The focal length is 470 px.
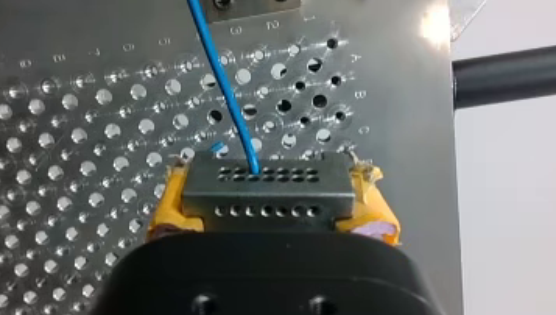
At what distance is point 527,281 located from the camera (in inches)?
13.02

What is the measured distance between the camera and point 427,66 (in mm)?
273

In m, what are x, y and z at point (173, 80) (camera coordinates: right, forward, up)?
(-0.061, 0.273, 0.045)

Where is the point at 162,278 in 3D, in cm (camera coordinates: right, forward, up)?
(-2.0, 8.0, -2.1)

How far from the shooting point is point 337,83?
28.1 centimetres

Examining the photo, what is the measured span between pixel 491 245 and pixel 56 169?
29.0 cm

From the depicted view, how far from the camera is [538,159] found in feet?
1.029

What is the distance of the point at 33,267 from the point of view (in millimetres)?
302

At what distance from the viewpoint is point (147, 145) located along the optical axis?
0.282 metres

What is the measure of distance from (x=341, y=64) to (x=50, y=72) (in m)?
0.167

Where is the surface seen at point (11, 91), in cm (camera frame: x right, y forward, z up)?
(-15.4, 27.0, 3.8)

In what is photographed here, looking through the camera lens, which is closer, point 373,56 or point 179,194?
point 179,194

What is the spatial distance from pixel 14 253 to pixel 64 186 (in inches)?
2.34

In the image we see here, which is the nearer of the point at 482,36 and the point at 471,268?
the point at 482,36

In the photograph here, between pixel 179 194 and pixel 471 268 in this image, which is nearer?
pixel 179 194

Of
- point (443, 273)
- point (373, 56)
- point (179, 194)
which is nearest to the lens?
point (179, 194)

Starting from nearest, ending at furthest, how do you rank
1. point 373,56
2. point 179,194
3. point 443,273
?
point 179,194, point 373,56, point 443,273

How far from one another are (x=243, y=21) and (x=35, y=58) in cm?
12.0

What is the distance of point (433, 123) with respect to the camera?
0.282 meters

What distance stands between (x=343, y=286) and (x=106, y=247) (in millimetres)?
258

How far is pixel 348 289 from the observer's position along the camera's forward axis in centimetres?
7.8

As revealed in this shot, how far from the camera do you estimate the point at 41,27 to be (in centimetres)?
26.1

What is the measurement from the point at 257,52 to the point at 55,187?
5.86 inches
